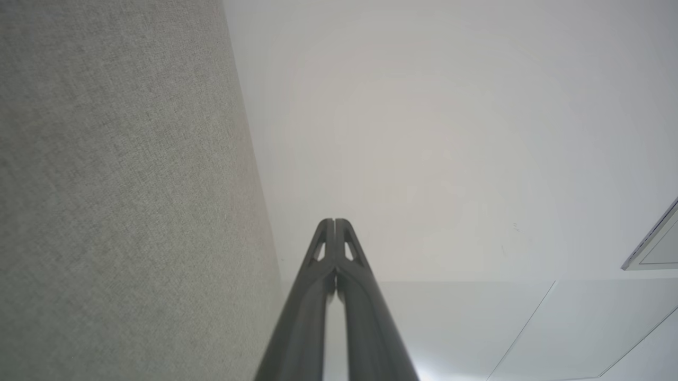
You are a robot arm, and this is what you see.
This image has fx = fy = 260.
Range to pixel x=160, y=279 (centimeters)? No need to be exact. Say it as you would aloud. eighteen centimetres
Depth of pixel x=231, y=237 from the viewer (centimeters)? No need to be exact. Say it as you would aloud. twenty-eight centimetres
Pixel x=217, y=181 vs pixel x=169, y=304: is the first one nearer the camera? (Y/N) N
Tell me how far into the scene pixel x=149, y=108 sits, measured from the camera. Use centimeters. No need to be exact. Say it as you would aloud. seventeen centimetres
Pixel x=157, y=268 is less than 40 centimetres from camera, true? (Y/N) Y
